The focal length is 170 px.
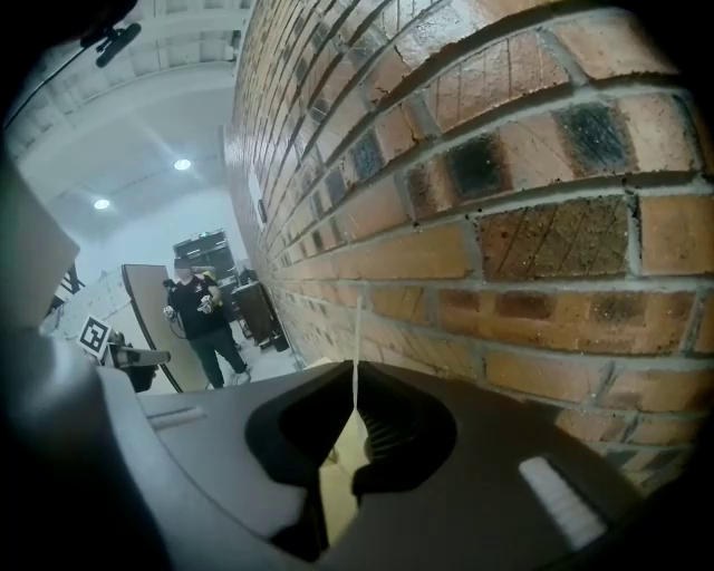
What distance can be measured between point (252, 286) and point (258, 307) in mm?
352

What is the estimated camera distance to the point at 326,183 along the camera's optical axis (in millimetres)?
241

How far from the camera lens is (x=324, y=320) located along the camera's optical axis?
1.683 ft

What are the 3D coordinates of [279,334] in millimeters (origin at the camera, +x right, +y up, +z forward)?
(-1244, -849, 2470)

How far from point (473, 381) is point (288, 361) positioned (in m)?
2.347

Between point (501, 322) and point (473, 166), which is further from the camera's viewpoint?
point (501, 322)

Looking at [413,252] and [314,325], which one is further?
[314,325]

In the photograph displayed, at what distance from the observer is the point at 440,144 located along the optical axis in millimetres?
105

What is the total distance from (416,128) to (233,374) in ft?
10.034

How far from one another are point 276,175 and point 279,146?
0.302ft

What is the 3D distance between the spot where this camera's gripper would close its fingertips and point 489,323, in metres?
0.129

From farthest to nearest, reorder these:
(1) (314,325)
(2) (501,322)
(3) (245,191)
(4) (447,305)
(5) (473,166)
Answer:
(3) (245,191) > (1) (314,325) > (4) (447,305) > (2) (501,322) > (5) (473,166)

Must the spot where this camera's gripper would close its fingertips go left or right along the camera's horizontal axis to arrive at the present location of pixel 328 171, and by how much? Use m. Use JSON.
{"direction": "left", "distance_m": 0.037}

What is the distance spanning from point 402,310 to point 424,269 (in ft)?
0.236

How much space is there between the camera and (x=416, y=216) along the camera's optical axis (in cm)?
15.1

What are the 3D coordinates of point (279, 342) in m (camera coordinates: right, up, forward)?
(-1.208, -0.962, 2.377)

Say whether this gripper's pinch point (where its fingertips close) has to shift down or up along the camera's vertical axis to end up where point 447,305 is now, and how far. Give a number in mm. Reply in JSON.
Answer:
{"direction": "up", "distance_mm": 28}

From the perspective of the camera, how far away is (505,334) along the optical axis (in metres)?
0.116

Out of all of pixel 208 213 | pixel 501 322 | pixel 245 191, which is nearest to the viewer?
pixel 501 322

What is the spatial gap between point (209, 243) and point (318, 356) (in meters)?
5.906

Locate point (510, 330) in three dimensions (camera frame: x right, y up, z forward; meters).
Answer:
(0.131, -0.043, 0.112)

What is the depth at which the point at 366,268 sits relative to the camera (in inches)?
9.58

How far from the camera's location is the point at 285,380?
0.075 metres

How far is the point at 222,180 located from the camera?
4124 millimetres

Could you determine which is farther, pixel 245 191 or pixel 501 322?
pixel 245 191

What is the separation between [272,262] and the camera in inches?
35.80

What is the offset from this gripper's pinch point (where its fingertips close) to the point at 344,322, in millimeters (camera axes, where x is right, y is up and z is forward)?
(-25, -46, 282)
